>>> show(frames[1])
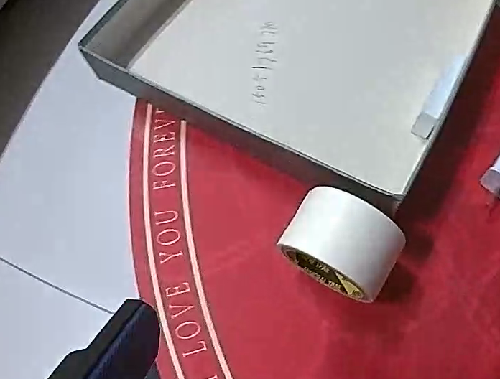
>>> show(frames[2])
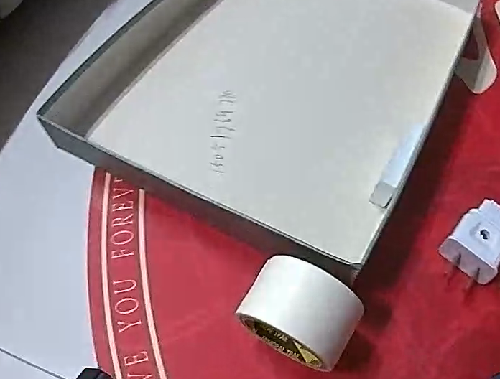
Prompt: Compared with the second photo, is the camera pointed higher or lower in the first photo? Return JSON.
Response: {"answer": "lower"}

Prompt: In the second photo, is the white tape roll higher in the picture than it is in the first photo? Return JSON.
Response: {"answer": "no"}

